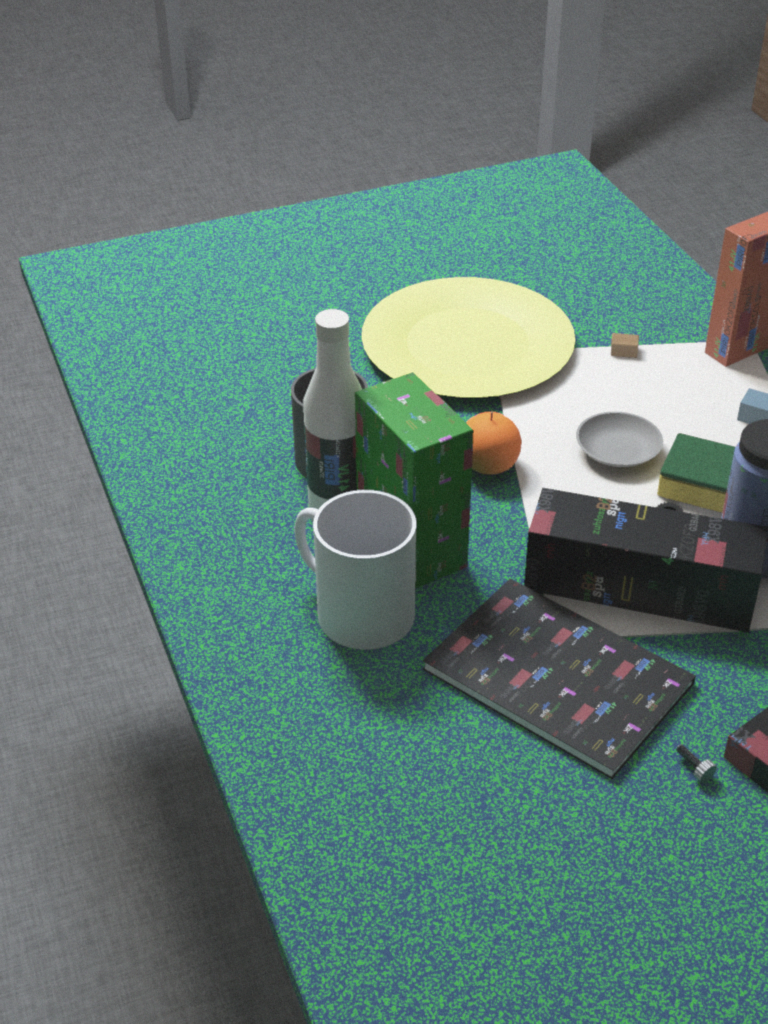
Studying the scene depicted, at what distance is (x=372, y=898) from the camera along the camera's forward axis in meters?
1.11

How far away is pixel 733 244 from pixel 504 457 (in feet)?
1.17

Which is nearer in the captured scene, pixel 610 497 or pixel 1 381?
pixel 610 497

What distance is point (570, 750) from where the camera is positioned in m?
1.22

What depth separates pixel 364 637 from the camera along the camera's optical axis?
1.30 m

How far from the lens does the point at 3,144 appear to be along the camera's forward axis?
3.64 meters

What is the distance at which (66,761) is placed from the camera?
213.8 cm

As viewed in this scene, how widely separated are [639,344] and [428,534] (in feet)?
1.58

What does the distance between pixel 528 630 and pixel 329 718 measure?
20.2 cm

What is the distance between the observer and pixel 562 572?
1.34m

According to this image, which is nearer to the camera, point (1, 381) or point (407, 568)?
point (407, 568)

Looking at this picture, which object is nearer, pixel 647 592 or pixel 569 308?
pixel 647 592

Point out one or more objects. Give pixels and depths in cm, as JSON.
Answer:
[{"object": "box", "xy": [419, 467], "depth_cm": 127.6}, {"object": "mug", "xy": [362, 584], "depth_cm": 126.0}]

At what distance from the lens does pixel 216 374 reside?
1.64m

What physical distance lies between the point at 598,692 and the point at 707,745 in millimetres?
102

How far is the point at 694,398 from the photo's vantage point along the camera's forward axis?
5.237ft

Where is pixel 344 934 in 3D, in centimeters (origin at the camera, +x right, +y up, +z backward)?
(-3.0, -31.9, -109.0)

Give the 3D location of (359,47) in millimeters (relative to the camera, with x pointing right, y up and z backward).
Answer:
(-69, 1310, -4073)
